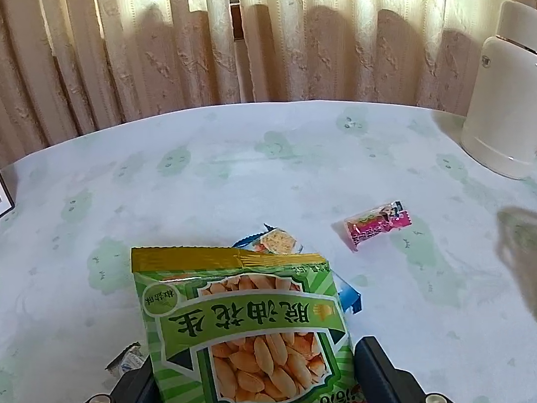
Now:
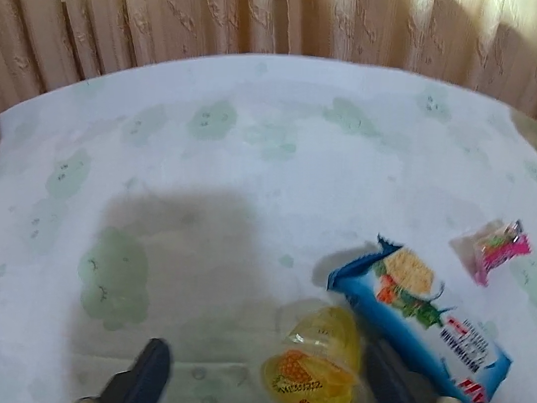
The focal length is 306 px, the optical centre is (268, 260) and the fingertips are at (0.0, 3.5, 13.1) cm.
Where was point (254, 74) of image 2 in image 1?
[207, 121]
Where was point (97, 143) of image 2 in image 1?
[95, 184]
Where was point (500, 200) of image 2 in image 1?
[397, 190]
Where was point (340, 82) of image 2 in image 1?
[272, 119]
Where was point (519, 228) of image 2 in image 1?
[399, 207]
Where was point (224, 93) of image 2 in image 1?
[185, 138]
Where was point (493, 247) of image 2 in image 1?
[362, 222]
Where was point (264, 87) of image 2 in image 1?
[214, 131]
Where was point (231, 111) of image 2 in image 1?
[186, 154]
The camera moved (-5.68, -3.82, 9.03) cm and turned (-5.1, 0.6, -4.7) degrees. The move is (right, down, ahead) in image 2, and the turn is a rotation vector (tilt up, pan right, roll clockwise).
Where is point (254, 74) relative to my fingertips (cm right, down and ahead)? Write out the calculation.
Match in image 1: (207, 121)
Lens distortion: too large to triangulate
Depth ~ 26.4 cm
Right of the camera ~ -1.3 cm
Down from the camera ~ -18.5 cm
From the fingertips = (right, down, depth) - fingertips = (-1.3, -18.5, 26.4) - (0.0, 3.5, 13.1) = (-1.3, -22.0, 13.3) cm
Would closing now pinch that exact spot? no
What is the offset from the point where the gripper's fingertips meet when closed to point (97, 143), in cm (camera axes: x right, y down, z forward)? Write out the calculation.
Match in image 1: (95, 184)
Lens distortion: too large to triangulate
Depth ~ 23.3 cm
Right of the camera ~ -15.6 cm
Down from the camera ~ -10.6 cm
From the fingertips = (right, down, depth) - fingertips = (-15.6, -10.6, 23.3) - (0.0, 3.5, 13.1) = (-15.6, -14.1, 10.2) cm
Would closing now pinch that exact spot? no
